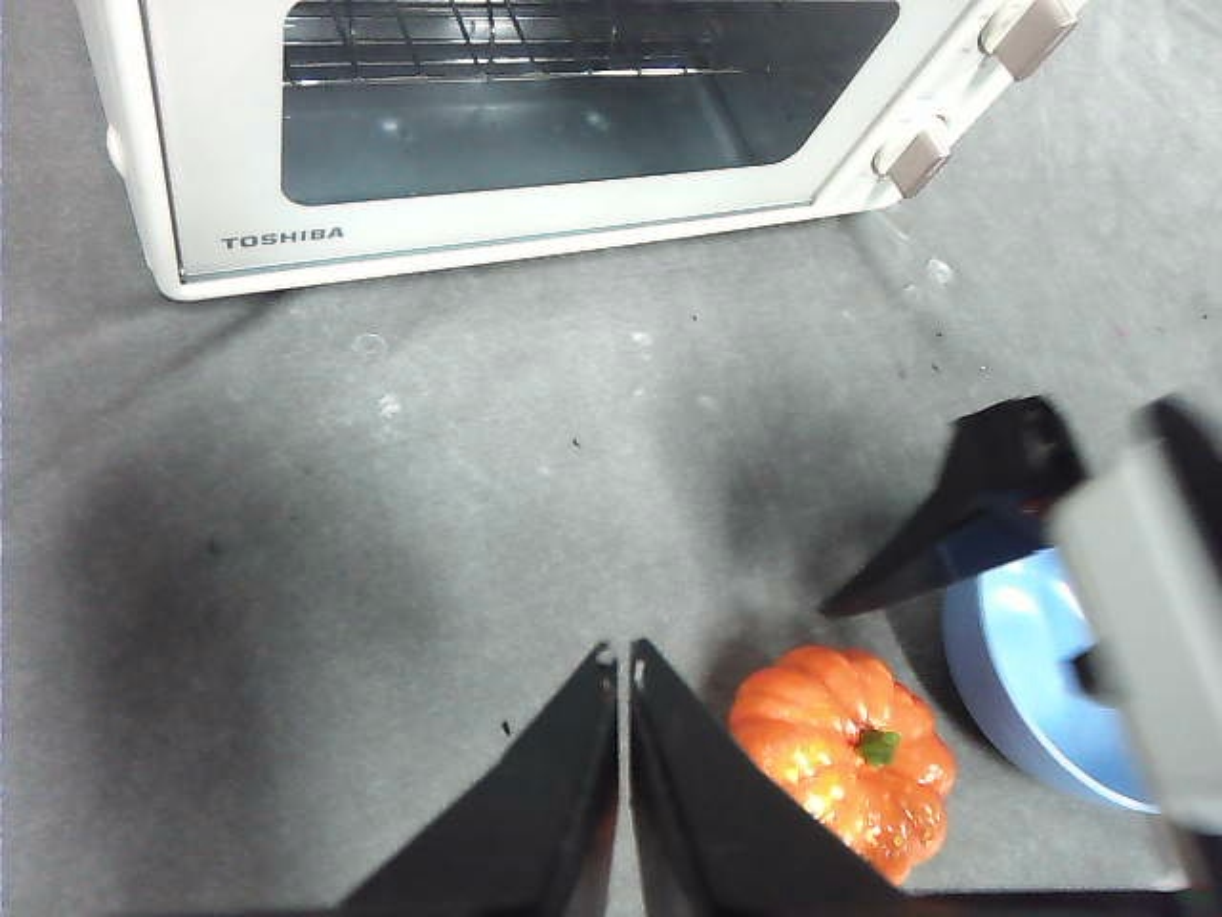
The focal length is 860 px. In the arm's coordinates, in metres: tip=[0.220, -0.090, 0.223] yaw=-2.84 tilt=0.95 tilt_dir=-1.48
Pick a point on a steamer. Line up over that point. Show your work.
Steamer: pixel (478, 226)
Spot straight below the gripper: (456, 864)
Offset right in the picture ~ -0.023 m, ignoring height (the point only appears right of the landing spot because of the viewpoint)
Offset up in the picture ~ 0.227 m
Picture right, in the arm's axes = (cos(yaw), sin(yaw)) = (cos(-2.84), sin(-2.84)) = (-0.955, -0.297)
Picture up, in the arm's axes = (-sin(yaw), cos(yaw)) = (0.297, -0.955)
Move = offset right * picture right + offset up * picture up = -0.023 * (-0.955, -0.297) + 0.227 * (0.297, -0.955) = (0.089, -0.210) m
Goal = tip + move = (0.220, -0.090) + (0.089, -0.210) = (0.309, -0.300) m
Distance to move = sqrt(0.089**2 + (-0.210)**2) = 0.228 m
Lined up already (within 0.02 m)? 0.228 >= 0.02, so no
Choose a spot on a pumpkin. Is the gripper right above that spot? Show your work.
Pumpkin: pixel (844, 749)
Spot straight below the gripper: (456, 864)
Offset right in the picture ~ 0.119 m
Offset up in the picture ~ 0.032 m
Picture right, in the arm's axes = (cos(yaw), sin(yaw)) = (cos(-2.84), sin(-2.84)) = (-0.955, -0.297)
Picture up, in the arm's axes = (-sin(yaw), cos(yaw)) = (0.297, -0.955)
Move = offset right * picture right + offset up * picture up = 0.119 * (-0.955, -0.297) + 0.032 * (0.297, -0.955) = (-0.104, -0.066) m
Goal = tip + move = (0.220, -0.090) + (-0.104, -0.066) = (0.116, -0.156) m
Distance to move = sqrt((-0.104)**2 + (-0.066)**2) = 0.123 m
Lined up (within 0.02 m)? 0.123 >= 0.02, so no
